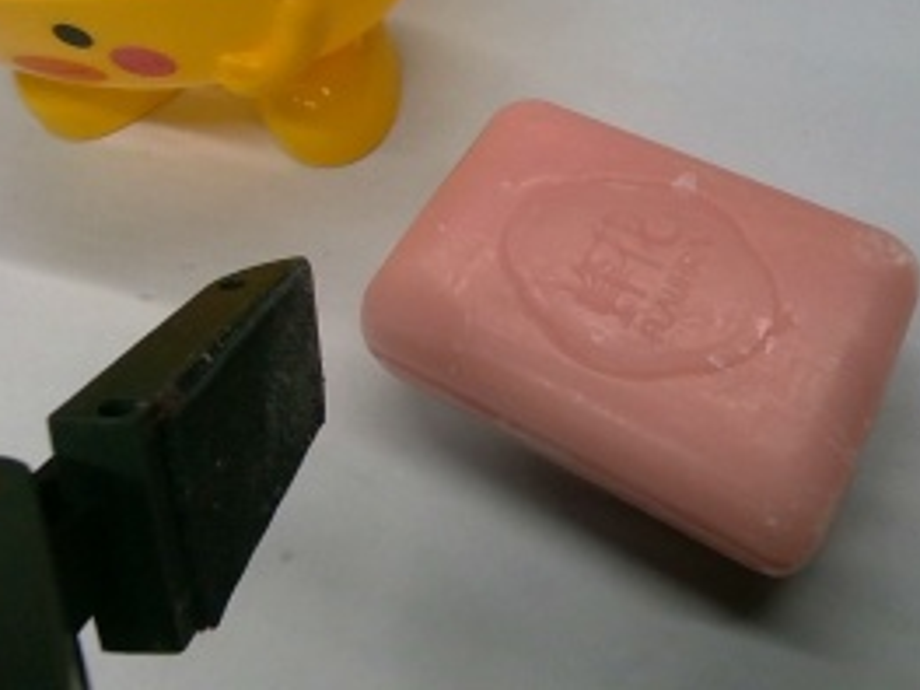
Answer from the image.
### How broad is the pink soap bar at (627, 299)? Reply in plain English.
The pink soap bar at (627, 299) has a width of 5.2 cm.

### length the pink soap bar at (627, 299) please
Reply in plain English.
End to end, the pink soap bar at (627, 299) spans about 7.5 cm.

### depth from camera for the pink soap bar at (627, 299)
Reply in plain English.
Measured from the camera, the pink soap bar at (627, 299) is 11.4 cm away.

